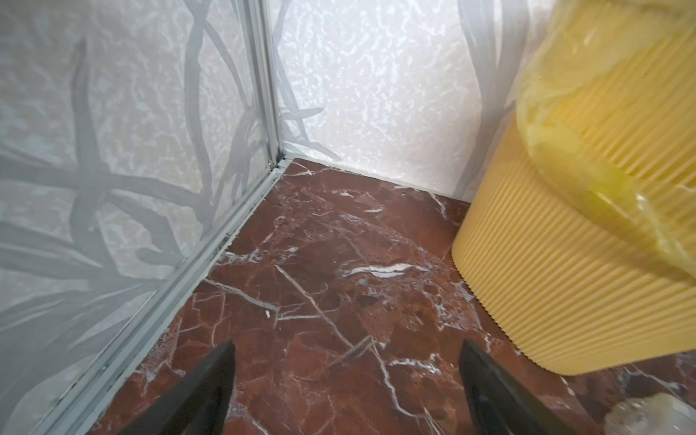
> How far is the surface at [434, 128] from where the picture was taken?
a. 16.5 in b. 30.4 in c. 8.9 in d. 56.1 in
a
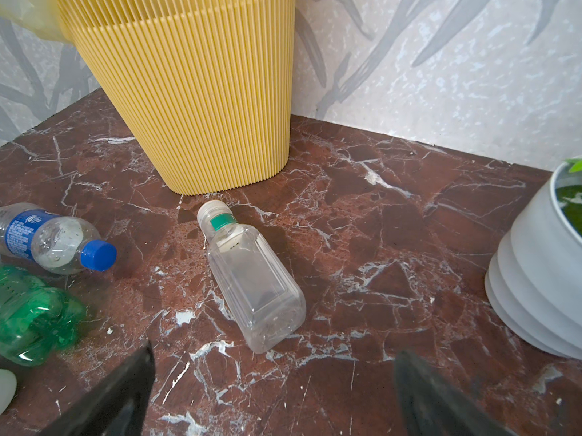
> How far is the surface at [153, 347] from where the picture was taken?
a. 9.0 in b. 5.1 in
a
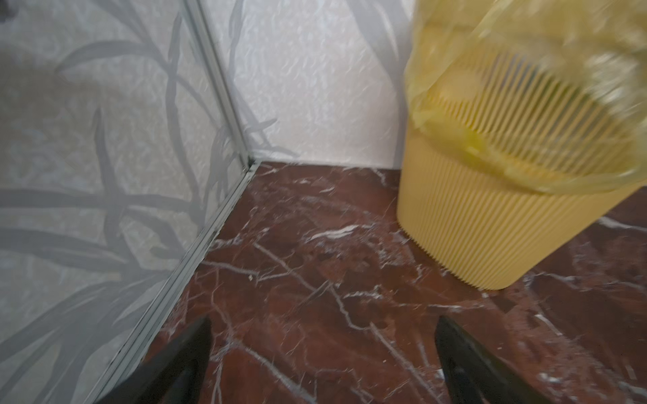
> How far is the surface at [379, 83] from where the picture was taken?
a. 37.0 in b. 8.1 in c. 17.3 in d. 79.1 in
c
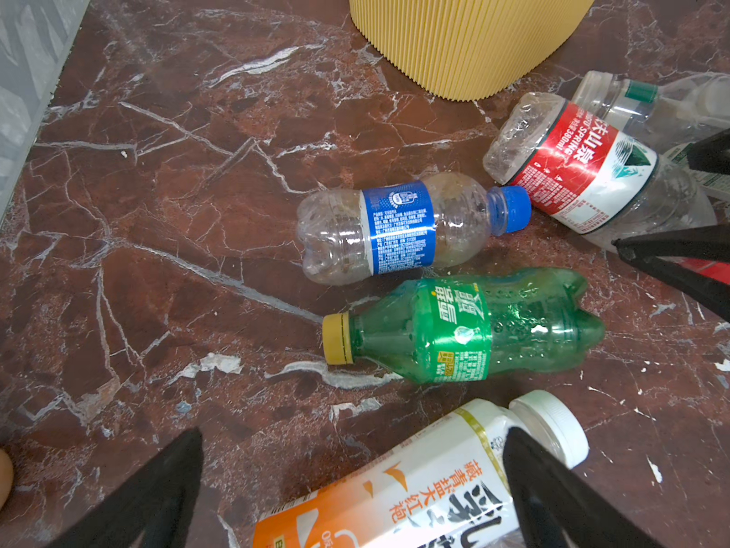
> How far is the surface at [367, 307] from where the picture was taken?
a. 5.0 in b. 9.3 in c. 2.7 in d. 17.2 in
b
